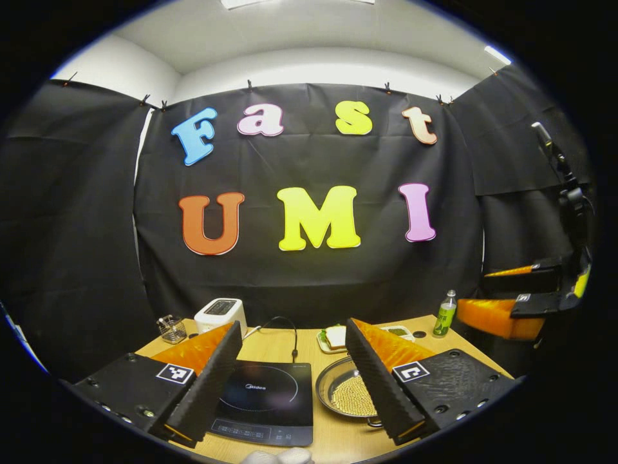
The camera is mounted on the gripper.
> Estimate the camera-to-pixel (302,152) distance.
82.9 centimetres
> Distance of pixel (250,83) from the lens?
80.8 centimetres
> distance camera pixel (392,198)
83.3 centimetres
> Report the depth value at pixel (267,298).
77.6 centimetres
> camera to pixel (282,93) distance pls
84.3 centimetres
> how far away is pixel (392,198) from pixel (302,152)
44.8 centimetres
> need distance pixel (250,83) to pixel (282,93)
20.9 centimetres
